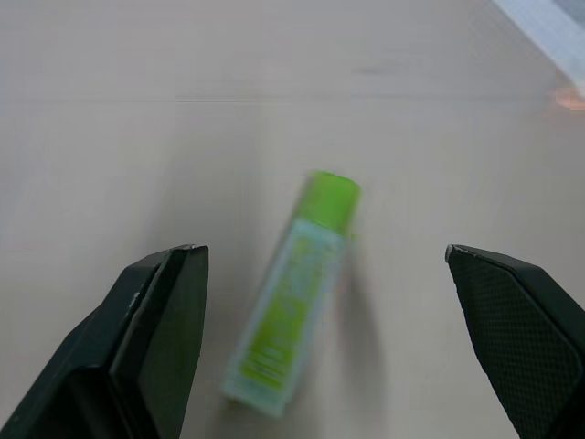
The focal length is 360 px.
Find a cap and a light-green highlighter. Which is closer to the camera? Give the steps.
Cap: at (330, 198), depth ≈ 18.2 cm
Light-green highlighter: at (265, 366), depth ≈ 13.5 cm
Comparison: 13.5 < 18.2
Closer to the camera: light-green highlighter
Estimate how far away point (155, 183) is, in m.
0.183
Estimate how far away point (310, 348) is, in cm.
14.1
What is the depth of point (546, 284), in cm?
7.0
